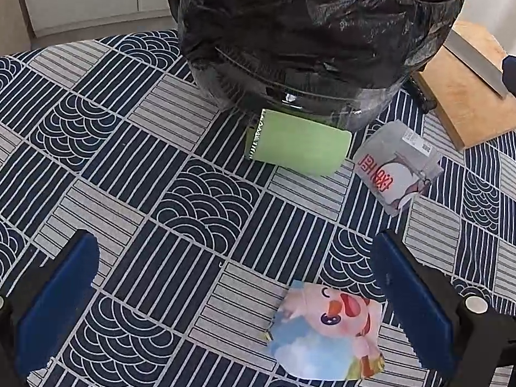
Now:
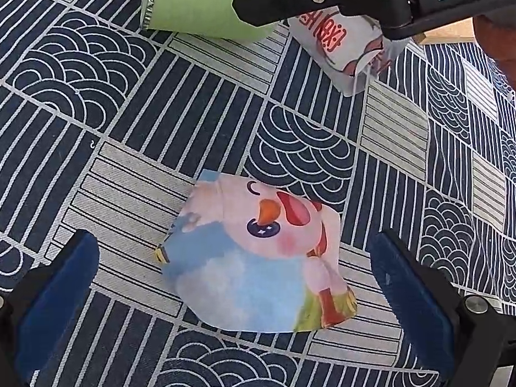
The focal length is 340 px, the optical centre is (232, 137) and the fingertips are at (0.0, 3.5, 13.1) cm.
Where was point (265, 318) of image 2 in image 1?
[327, 371]
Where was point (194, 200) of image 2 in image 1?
[287, 301]
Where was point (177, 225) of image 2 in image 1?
[277, 317]
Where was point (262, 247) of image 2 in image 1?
[328, 330]
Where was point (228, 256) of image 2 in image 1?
[308, 336]
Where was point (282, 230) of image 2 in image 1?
[342, 320]
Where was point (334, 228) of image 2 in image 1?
[377, 316]
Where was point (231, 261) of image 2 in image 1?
[309, 339]
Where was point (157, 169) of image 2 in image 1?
[263, 280]
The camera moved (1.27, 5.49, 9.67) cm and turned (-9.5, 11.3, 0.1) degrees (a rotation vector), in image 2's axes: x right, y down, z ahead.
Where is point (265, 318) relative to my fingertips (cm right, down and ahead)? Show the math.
In image 1: (327, 371)
Lens distortion: too large to triangulate
Depth ≈ 13.1 cm
Right of the camera ≈ 1.4 cm
Down from the camera ≈ 7.8 cm
Offset = (right, down, depth) − fingertips = (1.4, 7.8, 13.1) − (0.0, 3.5, 13.1) = (1.4, 4.3, 0.0) cm
Would the fingertips close on that exact spot? no
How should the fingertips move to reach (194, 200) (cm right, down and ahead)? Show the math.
In image 1: (287, 301)
Lens distortion: too large to triangulate
Depth ≈ 16.6 cm
Right of the camera = (x − centre x) × depth ÷ focal length = (194 − 232) × 16.6 ÷ 340 = -1.9 cm
Down from the camera = (y − centre y) × depth ÷ focal length = (200 − 137) × 16.6 ÷ 340 = 3.1 cm
Offset = (right, down, depth) − fingertips = (-1.9, 3.1, 16.6) − (0.0, 3.5, 13.1) = (-1.9, -0.4, 3.5) cm
Would the fingertips close on that exact spot? no
